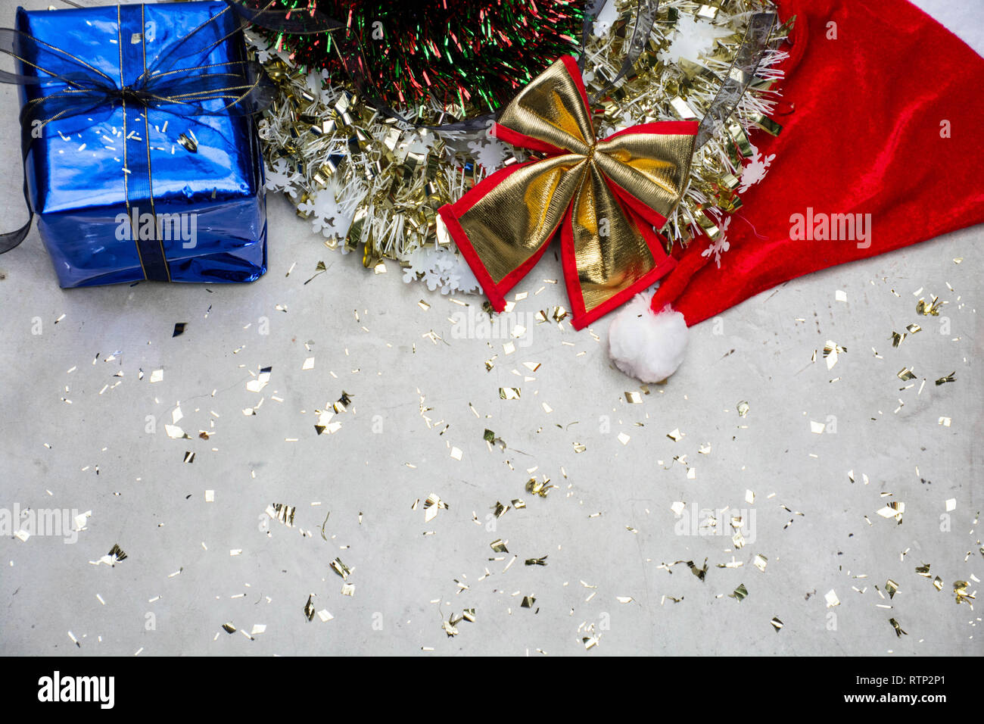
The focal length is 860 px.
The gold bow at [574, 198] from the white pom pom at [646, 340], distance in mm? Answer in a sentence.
As the crow flies, the gold bow at [574, 198] to the white pom pom at [646, 340] is 79 mm.
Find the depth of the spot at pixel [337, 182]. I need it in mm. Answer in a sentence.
In camera coordinates, the spot at pixel [337, 182] has a depth of 420 mm.
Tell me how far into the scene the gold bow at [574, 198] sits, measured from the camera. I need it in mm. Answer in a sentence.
Along the camera's viewing axis, the gold bow at [574, 198] is 426 mm out.
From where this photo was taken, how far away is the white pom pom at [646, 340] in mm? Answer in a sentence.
The camera is separated from the white pom pom at [646, 340] by 424 mm.
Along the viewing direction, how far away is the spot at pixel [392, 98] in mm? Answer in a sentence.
Seen from the camera, the spot at pixel [392, 98] lies at a depth of 399 mm.
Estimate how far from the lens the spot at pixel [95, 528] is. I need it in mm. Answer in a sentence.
The estimated depth of the spot at pixel [95, 528] from the camera is 419 mm.
